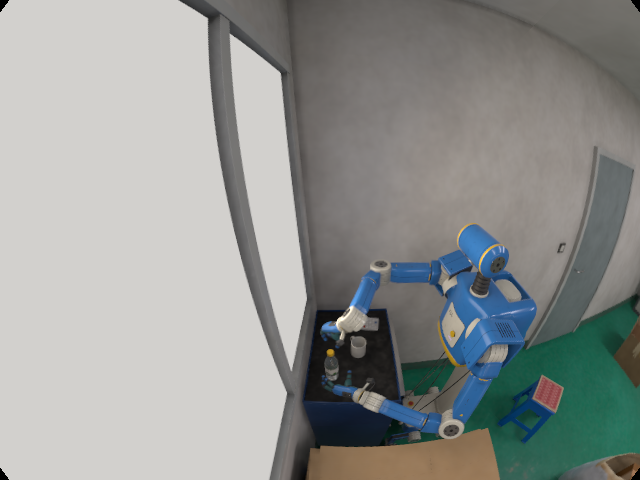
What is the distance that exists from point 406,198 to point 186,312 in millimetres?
1168

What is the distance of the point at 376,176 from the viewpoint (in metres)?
1.162

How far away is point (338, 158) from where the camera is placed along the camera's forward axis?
44.90 inches

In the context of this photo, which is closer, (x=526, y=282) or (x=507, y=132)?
(x=507, y=132)

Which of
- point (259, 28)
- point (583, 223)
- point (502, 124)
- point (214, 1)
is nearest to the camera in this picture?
point (214, 1)

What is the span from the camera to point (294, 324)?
0.910 m

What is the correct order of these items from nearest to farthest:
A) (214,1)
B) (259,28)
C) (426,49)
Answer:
(214,1) < (259,28) < (426,49)

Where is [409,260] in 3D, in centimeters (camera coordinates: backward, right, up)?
(-136.3, 54.3, -12.4)

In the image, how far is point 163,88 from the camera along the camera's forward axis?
0.212 meters

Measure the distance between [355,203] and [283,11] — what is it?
1.072 m

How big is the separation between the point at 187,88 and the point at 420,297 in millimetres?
1627

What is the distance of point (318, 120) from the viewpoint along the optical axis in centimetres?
106.2

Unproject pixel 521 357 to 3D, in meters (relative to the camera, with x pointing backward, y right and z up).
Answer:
(-1.614, 2.104, -1.227)

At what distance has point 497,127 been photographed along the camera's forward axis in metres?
0.944

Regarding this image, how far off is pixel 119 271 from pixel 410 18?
143.7cm

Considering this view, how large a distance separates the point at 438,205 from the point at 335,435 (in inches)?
61.12

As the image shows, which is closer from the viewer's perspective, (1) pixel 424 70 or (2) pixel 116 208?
(2) pixel 116 208

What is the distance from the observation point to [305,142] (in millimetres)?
1118

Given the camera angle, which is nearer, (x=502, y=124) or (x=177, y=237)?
(x=177, y=237)

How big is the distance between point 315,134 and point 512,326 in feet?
3.837

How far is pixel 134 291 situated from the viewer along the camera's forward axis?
19.1cm

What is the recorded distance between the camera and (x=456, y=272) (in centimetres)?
87.5

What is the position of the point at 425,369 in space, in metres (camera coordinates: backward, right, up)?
(-1.837, 0.989, -1.214)
